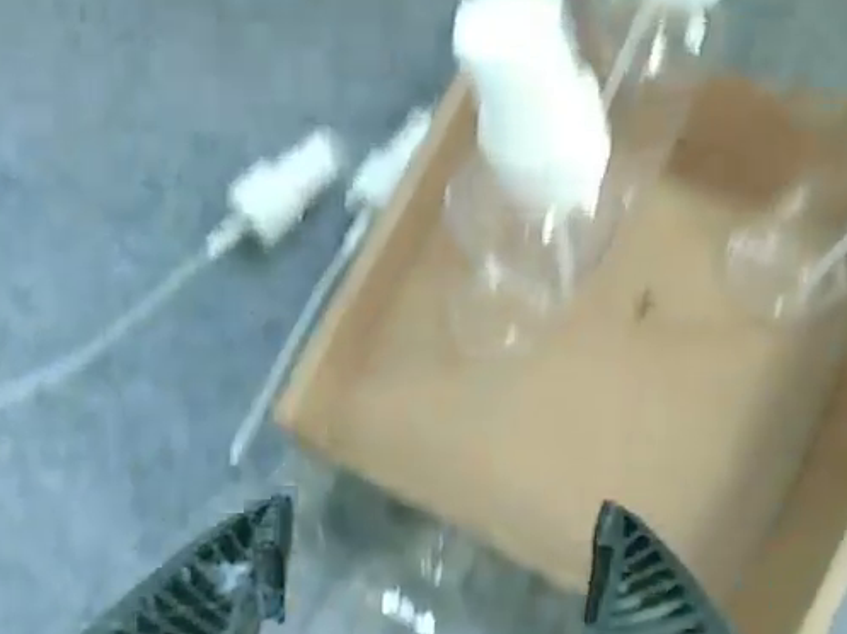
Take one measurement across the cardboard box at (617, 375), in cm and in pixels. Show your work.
True size ≈ 15.5 cm
Endpoints: (530, 567), (750, 87)
Size in pixels = √((750 - 530)² + (567 - 87)²) = 528 px
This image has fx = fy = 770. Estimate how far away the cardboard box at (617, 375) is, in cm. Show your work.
Depth = focal length × true size / size in pixels = 770 × 15.5 / 528 = 22.6 cm
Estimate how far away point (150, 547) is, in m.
0.252
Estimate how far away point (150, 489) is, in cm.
25.7
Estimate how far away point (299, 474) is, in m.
0.253
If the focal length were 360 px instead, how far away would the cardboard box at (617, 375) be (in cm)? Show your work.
Depth = focal length × true size / size in pixels = 360 × 15.5 / 528 = 10.6 cm
